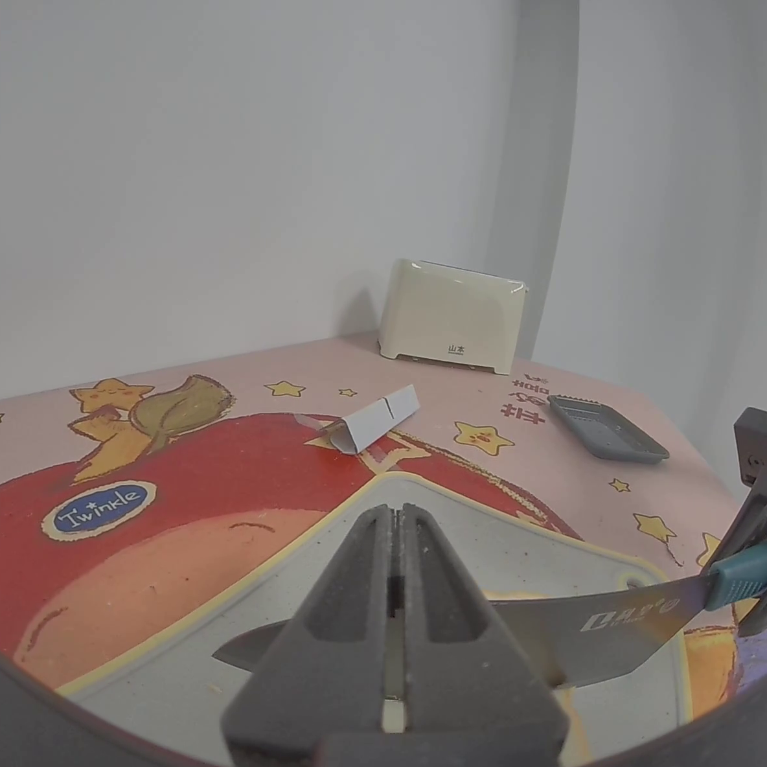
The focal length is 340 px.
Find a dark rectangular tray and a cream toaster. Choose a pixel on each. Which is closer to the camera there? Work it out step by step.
Dark rectangular tray: pixel (608, 427), depth ≈ 39.3 cm
Cream toaster: pixel (453, 331), depth ≈ 54.3 cm
Compare the depths: 39.3 < 54.3
Answer: dark rectangular tray
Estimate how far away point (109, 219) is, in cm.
23.6
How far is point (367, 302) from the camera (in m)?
0.67
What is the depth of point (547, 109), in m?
1.12
